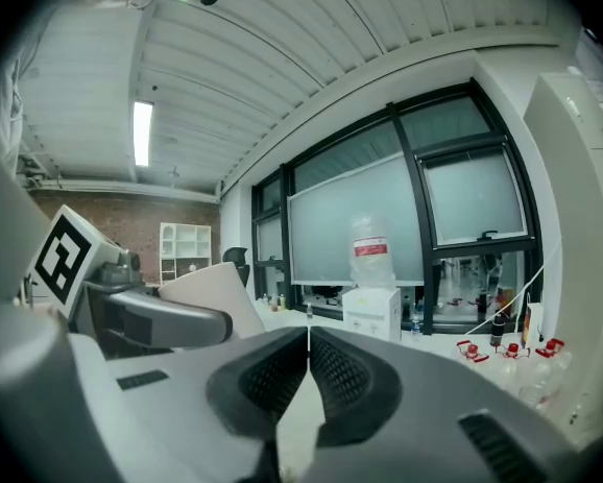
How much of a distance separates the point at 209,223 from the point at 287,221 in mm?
2071

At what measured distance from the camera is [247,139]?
2044mm

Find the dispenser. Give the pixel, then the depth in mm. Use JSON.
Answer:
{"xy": [375, 309], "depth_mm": 751}

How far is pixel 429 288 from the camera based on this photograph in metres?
0.95

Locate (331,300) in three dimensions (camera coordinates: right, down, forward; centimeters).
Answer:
(35.5, 71.3, 178.8)

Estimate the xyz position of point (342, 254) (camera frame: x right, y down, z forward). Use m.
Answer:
(0.434, 0.131, 1.619)

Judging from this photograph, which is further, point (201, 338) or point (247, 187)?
point (247, 187)

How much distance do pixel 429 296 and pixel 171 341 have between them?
4.619ft

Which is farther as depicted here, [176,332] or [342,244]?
[342,244]

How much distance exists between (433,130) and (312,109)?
1247mm

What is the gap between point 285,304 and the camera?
6.805ft

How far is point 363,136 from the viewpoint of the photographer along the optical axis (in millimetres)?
1518

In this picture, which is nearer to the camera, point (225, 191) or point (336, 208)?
point (336, 208)

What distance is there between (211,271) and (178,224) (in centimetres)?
344.0

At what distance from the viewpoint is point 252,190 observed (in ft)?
9.62

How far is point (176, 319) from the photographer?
0.280 feet

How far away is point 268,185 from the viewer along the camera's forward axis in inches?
109.54

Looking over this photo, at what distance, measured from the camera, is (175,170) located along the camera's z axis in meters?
2.02
